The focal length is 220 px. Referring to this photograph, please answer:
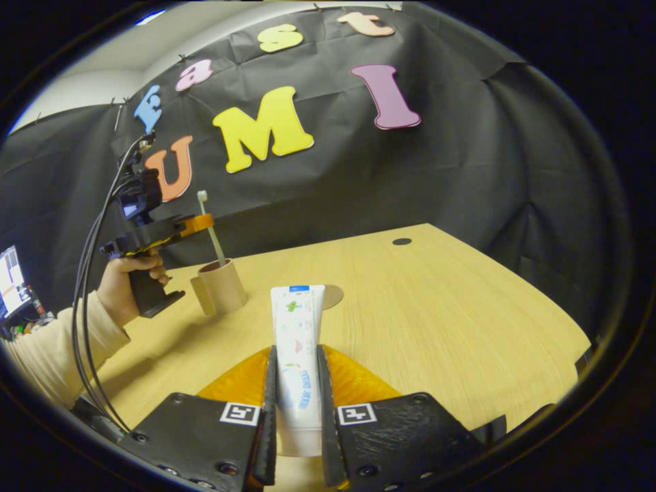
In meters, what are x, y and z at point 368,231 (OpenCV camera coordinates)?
(0.137, -0.056, 0.730)

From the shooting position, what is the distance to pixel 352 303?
0.33 meters

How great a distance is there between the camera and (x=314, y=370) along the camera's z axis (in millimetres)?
113

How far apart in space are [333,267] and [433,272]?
226 millimetres

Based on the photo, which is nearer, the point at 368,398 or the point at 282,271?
the point at 368,398

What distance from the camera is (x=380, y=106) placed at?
0.54 metres

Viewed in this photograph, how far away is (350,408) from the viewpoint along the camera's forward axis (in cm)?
6.5

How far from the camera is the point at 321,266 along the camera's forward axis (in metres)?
0.52

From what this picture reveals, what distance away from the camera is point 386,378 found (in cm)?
17.2

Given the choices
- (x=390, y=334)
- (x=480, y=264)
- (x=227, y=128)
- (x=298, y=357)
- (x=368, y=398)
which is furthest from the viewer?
(x=227, y=128)

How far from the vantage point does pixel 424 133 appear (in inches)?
21.85

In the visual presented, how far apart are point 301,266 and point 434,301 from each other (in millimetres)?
356

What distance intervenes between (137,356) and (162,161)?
0.97m

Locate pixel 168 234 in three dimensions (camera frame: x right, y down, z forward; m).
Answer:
(-0.186, -0.018, 0.210)

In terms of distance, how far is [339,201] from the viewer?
70.6cm

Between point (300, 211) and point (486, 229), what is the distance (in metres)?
0.66

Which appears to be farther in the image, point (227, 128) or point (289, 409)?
point (227, 128)

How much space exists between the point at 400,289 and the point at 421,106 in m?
0.63

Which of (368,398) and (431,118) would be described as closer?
(368,398)

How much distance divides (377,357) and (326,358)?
11.6cm

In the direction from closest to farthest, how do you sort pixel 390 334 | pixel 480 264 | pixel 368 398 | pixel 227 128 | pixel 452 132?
pixel 368 398
pixel 390 334
pixel 480 264
pixel 452 132
pixel 227 128

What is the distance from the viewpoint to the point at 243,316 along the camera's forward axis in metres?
0.35

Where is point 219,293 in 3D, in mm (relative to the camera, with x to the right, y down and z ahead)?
(-199, 100, 364)
